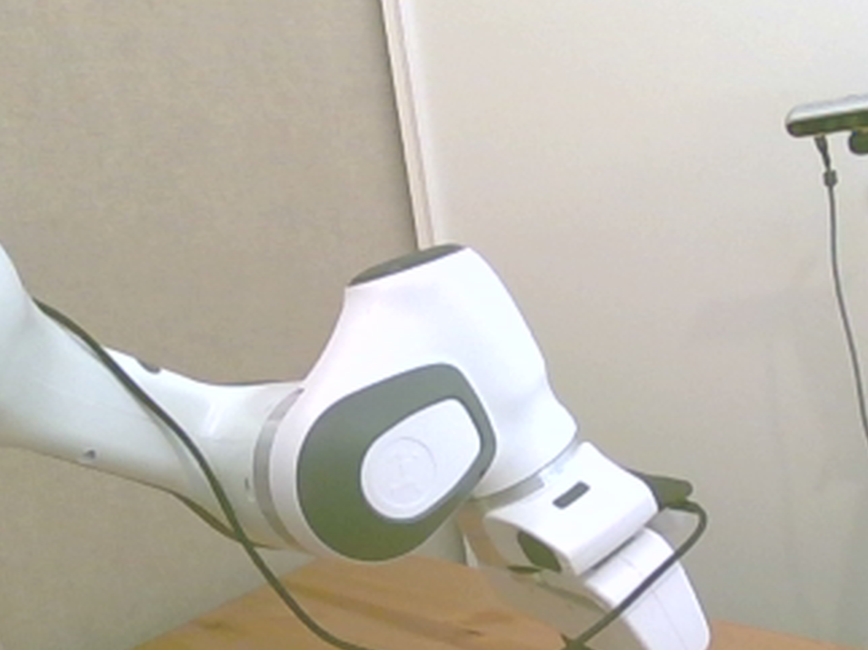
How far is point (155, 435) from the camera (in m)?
0.565
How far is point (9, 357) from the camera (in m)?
0.441
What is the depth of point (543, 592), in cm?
64.7
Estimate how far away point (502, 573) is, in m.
0.692
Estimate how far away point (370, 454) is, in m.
0.502
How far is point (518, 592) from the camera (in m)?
0.686
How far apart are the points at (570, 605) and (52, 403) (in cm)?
30.0
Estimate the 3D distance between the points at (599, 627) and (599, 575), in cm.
6.2
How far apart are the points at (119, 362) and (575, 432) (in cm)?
24.7
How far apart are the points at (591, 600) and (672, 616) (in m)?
0.055
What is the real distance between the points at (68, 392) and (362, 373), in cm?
14.7
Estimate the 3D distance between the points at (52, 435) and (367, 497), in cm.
16.3
